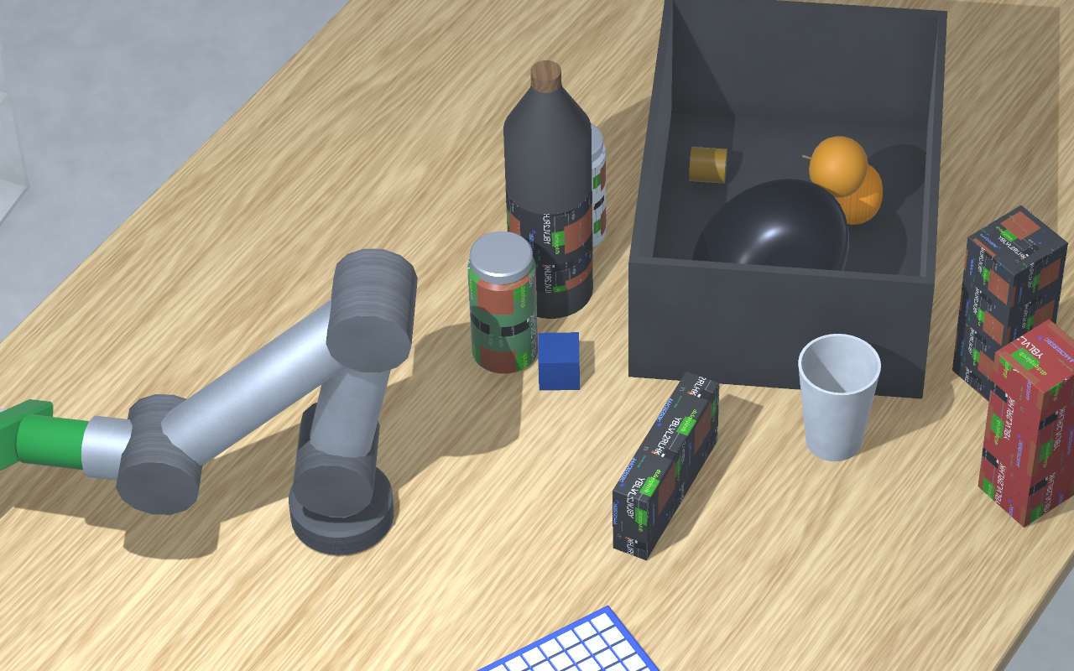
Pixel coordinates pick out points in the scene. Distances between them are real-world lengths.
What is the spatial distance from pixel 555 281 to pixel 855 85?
0.432 meters

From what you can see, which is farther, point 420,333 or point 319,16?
point 319,16

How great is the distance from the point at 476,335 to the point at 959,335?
48.9cm

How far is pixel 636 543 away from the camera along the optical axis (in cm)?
304.5

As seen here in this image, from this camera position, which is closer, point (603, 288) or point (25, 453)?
point (25, 453)

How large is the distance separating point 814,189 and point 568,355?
1.040 feet

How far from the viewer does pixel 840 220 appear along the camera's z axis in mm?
3241

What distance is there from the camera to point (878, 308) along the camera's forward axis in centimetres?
310.1

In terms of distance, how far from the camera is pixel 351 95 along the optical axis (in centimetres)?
351.2

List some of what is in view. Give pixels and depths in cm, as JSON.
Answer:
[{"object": "bottle", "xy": [551, 189], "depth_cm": 313.7}, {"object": "jar", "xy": [503, 302], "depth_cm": 313.9}]

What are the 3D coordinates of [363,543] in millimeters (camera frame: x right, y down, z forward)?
(-169, 202, 3062)

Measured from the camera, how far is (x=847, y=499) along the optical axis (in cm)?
310.6

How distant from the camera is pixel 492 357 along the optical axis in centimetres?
320.4

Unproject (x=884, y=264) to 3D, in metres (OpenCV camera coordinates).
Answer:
(0.367, -0.075, 3.316)

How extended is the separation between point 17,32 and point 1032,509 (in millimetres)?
1979

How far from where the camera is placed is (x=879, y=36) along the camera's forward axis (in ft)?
11.020

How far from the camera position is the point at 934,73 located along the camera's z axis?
3.331 m
